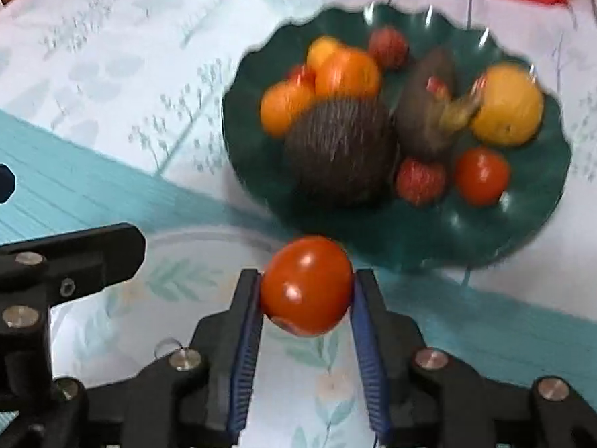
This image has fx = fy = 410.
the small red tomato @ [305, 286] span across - 2.5 centimeters
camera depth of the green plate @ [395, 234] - 22.6 centimeters
